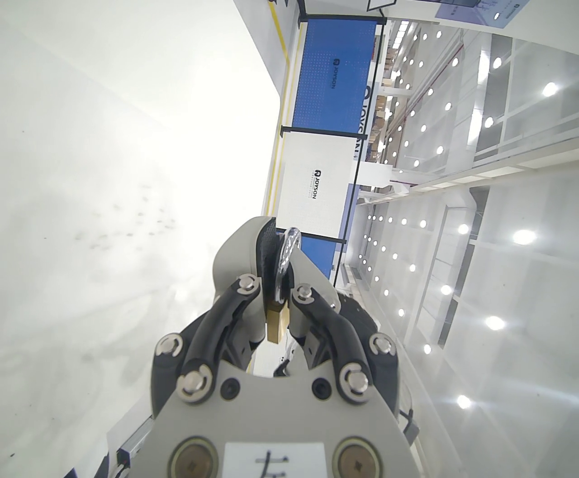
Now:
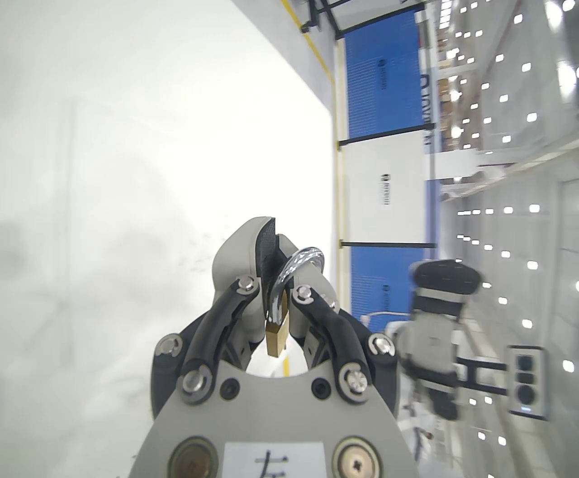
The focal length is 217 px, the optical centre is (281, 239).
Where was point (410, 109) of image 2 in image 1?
[349, 115]
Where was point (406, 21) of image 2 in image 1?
[365, 30]
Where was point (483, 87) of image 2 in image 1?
[410, 113]
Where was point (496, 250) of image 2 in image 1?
[389, 252]
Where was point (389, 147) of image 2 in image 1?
[325, 146]
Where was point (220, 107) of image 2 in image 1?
[163, 55]
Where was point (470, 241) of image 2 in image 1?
[371, 241]
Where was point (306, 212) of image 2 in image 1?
[241, 194]
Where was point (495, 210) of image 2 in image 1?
[394, 219]
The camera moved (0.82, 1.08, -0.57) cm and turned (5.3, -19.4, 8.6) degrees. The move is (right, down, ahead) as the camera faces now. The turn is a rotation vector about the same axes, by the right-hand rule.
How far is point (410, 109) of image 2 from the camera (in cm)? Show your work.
Match in image 1: (349, 115)
Lens distortion: small
Without the rotation = (349, 115) rotated by (-5.3, 19.4, -8.6) degrees = (414, 107)
Disparity in x = 414 - 410 = 4 px, too small to triangulate
Estimated depth ≈ 261.1 cm
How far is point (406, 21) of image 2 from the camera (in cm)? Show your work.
Match in image 1: (365, 30)
Lens distortion: too large to triangulate
Estimated depth ≈ 248.3 cm
